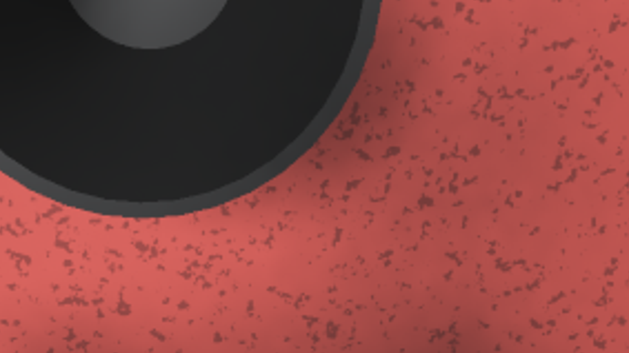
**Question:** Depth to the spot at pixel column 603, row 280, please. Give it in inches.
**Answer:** 11 in

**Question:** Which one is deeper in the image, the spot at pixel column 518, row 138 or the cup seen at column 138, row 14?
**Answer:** the spot at pixel column 518, row 138

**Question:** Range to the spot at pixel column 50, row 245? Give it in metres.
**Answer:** 0.23 m

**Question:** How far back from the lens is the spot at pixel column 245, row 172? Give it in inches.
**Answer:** 5 in

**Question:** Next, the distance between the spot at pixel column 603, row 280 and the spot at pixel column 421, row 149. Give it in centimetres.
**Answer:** 8 cm

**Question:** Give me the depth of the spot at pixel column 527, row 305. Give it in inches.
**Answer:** 11 in

